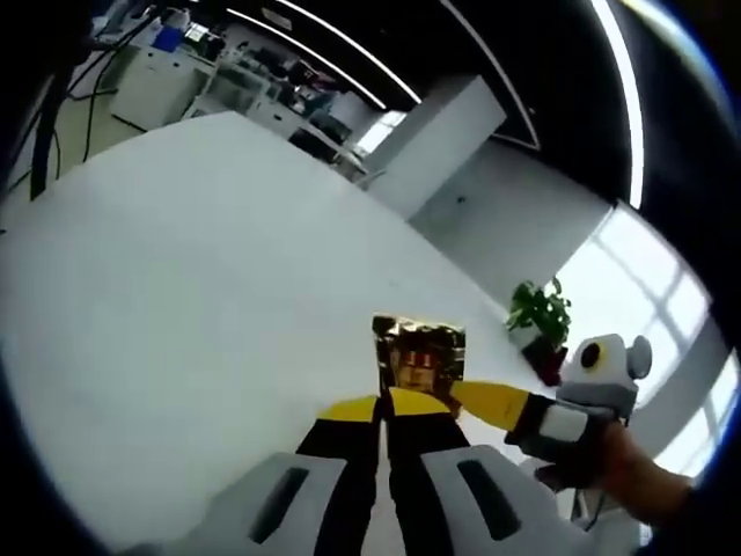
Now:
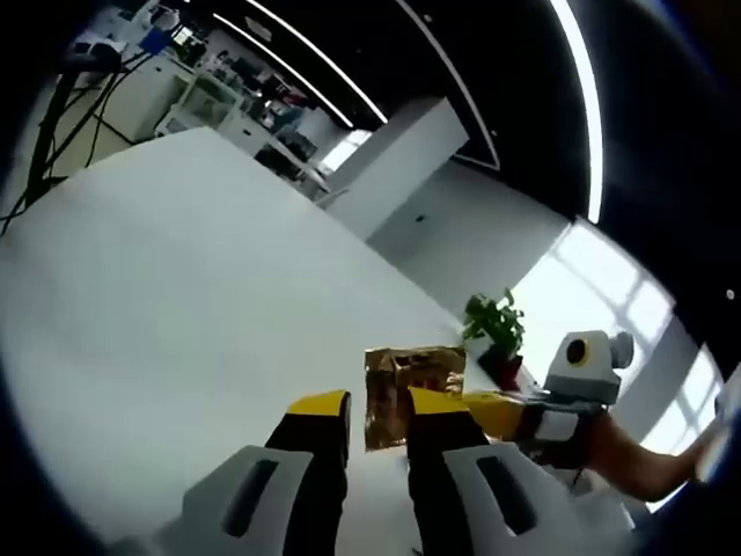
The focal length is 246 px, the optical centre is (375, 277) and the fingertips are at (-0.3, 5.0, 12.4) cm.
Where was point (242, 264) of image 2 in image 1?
[266, 254]
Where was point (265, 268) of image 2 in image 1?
[295, 256]
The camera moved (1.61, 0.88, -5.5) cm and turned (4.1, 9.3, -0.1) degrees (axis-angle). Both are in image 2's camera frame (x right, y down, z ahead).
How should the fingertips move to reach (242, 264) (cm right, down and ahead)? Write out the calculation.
Match in image 1: (266, 254)
Lens distortion: too large to triangulate
Estimated depth ≈ 26.1 cm
Right of the camera ≈ -15.8 cm
Down from the camera ≈ -1.6 cm
Offset = (right, down, depth) - fingertips = (-15.8, -1.6, 26.1) - (-0.3, 5.0, 12.4) = (-15.5, -6.6, 13.7) cm
Between the fingers? no
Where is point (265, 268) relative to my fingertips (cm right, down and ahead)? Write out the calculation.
Match in image 1: (295, 256)
Lens distortion: too large to triangulate
Estimated depth ≈ 29.8 cm
Right of the camera ≈ -14.3 cm
Down from the camera ≈ -1.3 cm
Offset = (right, down, depth) - fingertips = (-14.3, -1.3, 29.8) - (-0.3, 5.0, 12.4) = (-14.0, -6.3, 17.4) cm
Between the fingers? no
